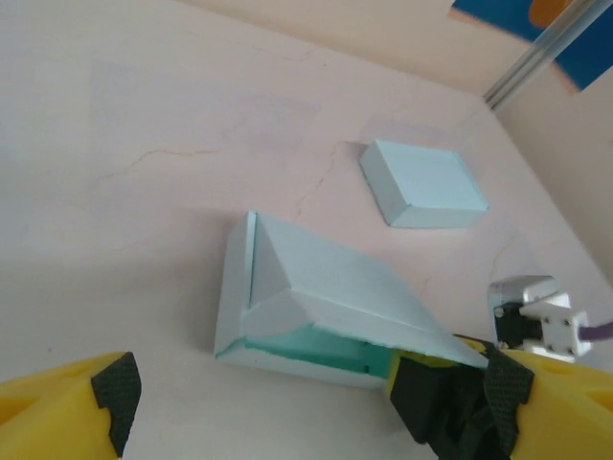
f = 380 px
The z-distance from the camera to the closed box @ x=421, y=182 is 0.455 m.
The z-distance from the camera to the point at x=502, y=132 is 0.777 m.
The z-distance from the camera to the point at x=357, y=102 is 0.581 m.
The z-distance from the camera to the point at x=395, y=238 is 0.443 m.
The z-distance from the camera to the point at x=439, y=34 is 0.695 m.
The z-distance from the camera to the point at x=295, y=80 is 0.536 m.
